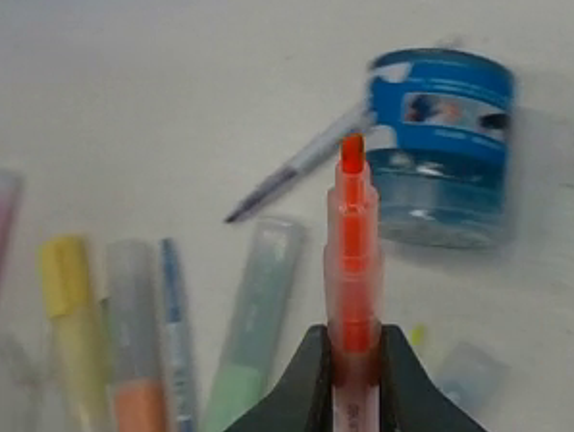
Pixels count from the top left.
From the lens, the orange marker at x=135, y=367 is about 38.3 centimeters away.
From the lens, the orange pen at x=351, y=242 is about 11.9 centimeters away.
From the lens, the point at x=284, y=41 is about 39.8 centimeters away.
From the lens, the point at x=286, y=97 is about 39.1 centimeters away.
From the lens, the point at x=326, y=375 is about 11.6 centimeters away.
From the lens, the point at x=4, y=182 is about 45.1 centimeters away.
